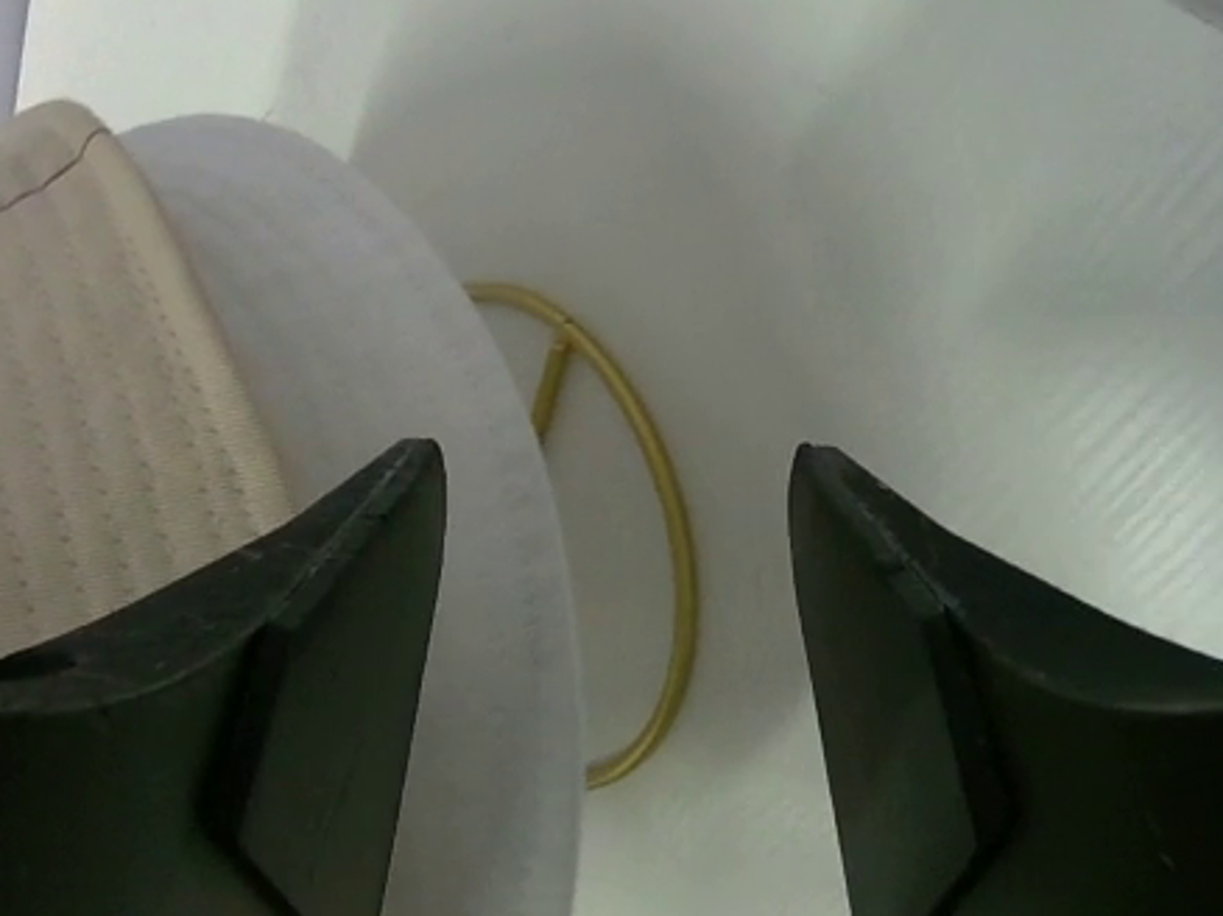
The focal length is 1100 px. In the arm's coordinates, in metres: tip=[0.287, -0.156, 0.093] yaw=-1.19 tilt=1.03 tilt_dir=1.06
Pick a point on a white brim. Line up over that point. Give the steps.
White brim: pixel (501, 523)
Going straight down, the gripper lands at: (943, 363)
Offset right in the picture ≈ -0.031 m
Offset up in the picture ≈ -0.020 m
Picture right, in the arm's axes = (cos(yaw), sin(yaw)) = (cos(-1.19), sin(-1.19)) = (0.372, -0.928)
Picture up, in the arm's axes = (-sin(yaw), cos(yaw)) = (0.928, 0.372)
Move = offset right × picture right + offset up × picture up = -0.031 × (0.372, -0.928) + (-0.020) × (0.928, 0.372) = (-0.030, 0.021) m
Goal = tip + move = (0.287, -0.156) + (-0.030, 0.021) = (0.257, -0.135) m
Length of the move = √((-0.030)² + 0.021²) = 0.037 m
Lined up before moving (within 0.02 m)? 0.037 ≥ 0.02, so no
